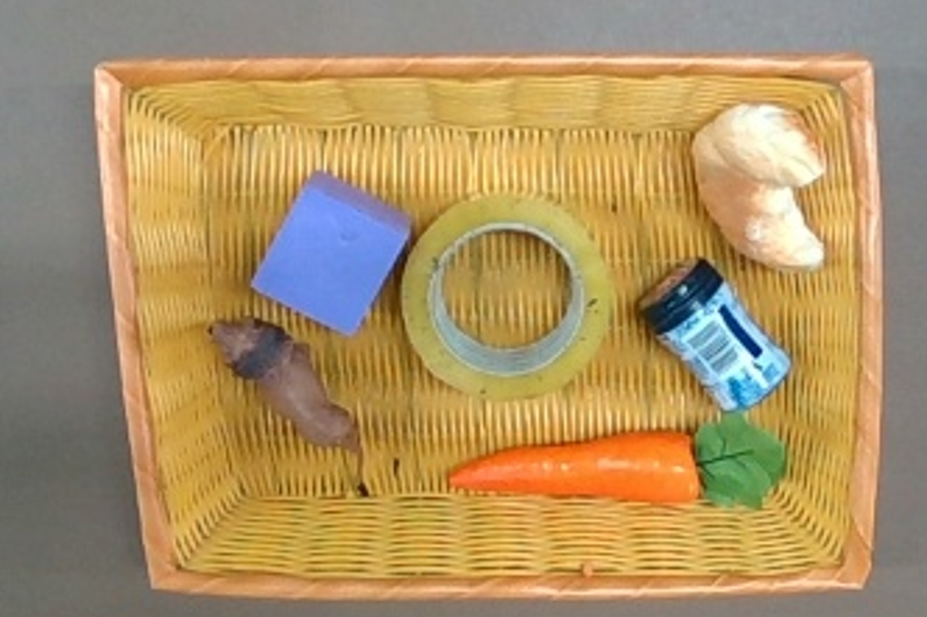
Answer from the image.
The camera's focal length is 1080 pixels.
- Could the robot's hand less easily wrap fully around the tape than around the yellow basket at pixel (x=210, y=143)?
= no
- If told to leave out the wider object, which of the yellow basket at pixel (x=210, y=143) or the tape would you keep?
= the tape
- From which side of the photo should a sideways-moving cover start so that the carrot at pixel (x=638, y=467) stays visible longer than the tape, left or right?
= left
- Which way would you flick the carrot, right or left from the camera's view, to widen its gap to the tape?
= right
